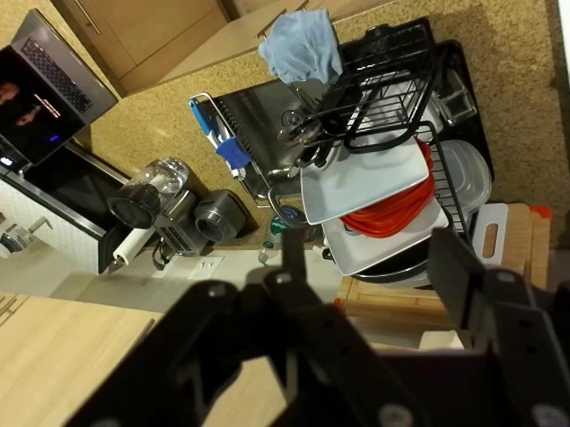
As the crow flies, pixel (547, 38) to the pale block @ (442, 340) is 82.0 centimeters.
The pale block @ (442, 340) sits 23.5 centimeters from the camera.
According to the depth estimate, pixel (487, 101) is 95.1 centimeters from the camera.
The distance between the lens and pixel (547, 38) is 82.0 centimeters.
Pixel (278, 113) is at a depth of 141.7 centimeters.
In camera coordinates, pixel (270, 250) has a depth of 139.4 centimeters.
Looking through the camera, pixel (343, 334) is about 9.2 centimeters away.
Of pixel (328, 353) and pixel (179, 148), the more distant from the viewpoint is pixel (179, 148).
